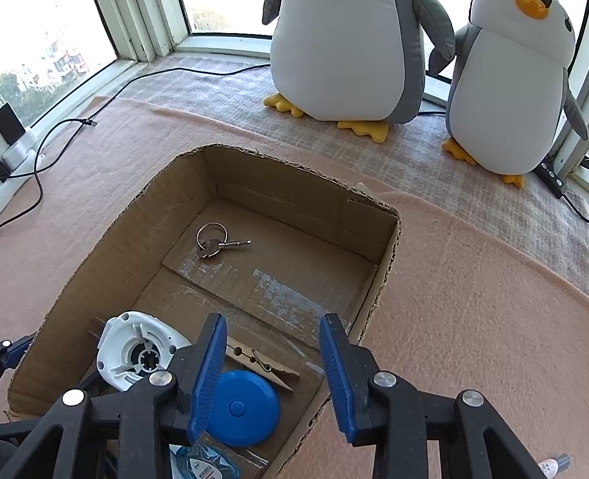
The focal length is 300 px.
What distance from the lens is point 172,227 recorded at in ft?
0.75

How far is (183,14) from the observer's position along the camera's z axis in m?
0.43

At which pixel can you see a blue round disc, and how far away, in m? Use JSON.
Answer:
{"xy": [239, 408], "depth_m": 0.158}

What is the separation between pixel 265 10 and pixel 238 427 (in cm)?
40.7

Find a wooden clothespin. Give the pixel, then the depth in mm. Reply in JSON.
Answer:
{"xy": [266, 366], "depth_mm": 176}

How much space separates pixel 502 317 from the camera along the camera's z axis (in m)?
0.19

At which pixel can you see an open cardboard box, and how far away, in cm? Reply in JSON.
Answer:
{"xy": [388, 257], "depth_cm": 16.6}

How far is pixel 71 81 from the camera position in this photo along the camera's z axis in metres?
0.40

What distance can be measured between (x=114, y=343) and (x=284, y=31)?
317 mm

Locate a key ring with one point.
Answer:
[215,242]

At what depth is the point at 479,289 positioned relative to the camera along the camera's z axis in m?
0.21

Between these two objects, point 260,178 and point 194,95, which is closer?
point 260,178

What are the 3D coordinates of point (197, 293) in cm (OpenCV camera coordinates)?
(-7.2, 4.1, 21.4)

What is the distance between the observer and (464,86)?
0.23 meters

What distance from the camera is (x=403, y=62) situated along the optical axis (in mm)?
237

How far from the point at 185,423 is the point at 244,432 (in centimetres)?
11.2

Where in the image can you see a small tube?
(555,466)

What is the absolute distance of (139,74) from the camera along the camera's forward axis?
0.45 metres

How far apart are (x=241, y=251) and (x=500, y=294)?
0.708ft

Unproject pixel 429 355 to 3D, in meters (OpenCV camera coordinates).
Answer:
(0.096, 0.080, 0.185)

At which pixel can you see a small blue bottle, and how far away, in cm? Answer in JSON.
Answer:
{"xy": [205, 471], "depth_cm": 13.0}

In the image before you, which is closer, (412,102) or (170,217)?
(170,217)
